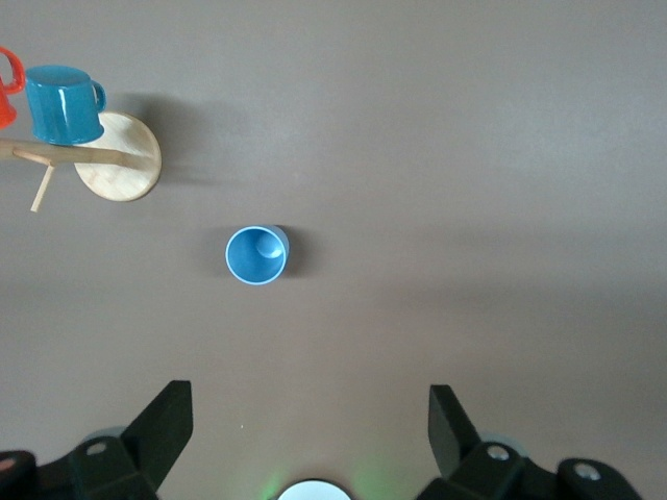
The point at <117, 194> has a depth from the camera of 61.0 centimetres.
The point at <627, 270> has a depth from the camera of 62.0 centimetres.
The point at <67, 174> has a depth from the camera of 62.0 centimetres.
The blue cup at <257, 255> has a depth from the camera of 62.4 centimetres.
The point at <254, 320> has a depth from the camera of 65.7 centimetres.
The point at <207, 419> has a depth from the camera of 69.6 centimetres.
